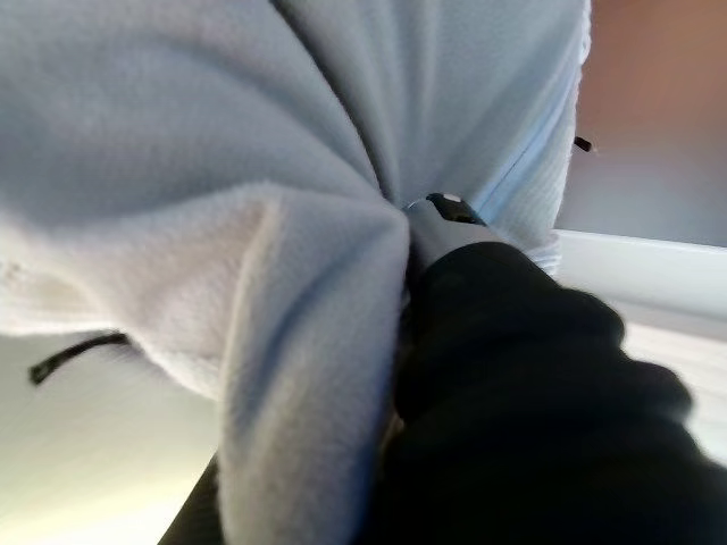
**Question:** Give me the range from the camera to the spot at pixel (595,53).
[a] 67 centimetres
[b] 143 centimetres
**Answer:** [a]

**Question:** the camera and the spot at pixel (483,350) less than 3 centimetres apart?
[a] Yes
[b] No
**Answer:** [b]

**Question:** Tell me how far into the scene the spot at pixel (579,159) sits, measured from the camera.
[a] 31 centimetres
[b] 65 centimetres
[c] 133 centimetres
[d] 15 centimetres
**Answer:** [b]

